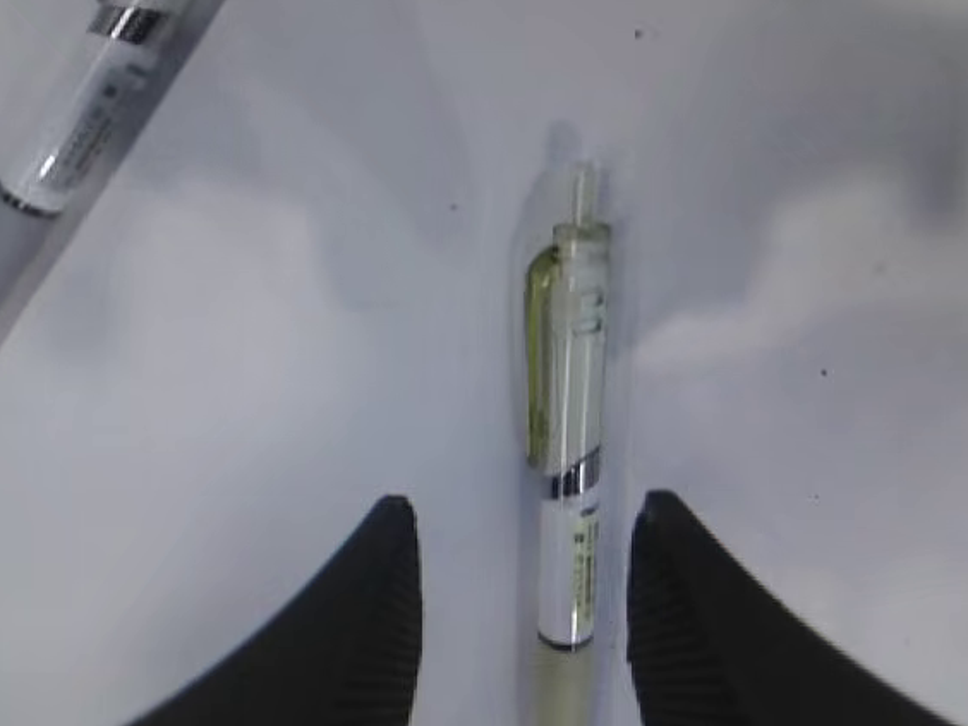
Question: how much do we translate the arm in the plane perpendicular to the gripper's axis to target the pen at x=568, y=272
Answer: 10 mm right / 21 mm up

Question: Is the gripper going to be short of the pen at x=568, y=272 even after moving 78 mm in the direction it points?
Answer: no

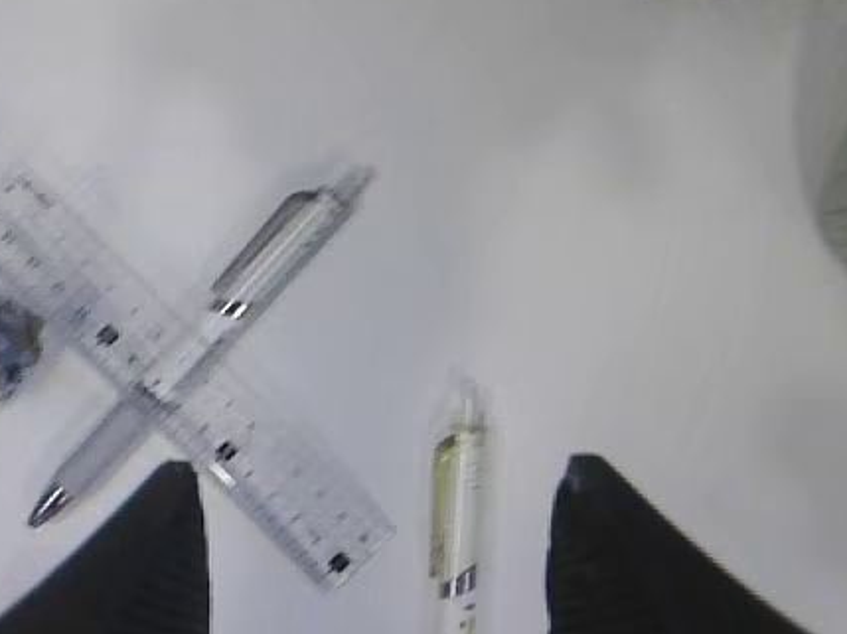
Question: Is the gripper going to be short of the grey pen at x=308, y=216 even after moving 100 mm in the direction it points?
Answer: yes

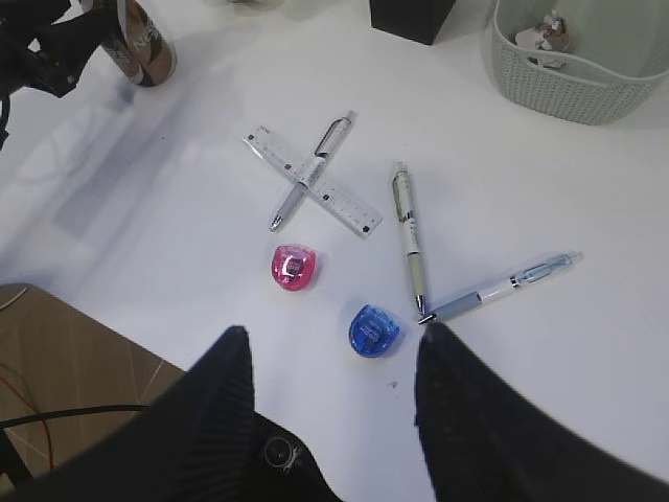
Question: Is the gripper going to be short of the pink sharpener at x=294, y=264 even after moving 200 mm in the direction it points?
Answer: yes

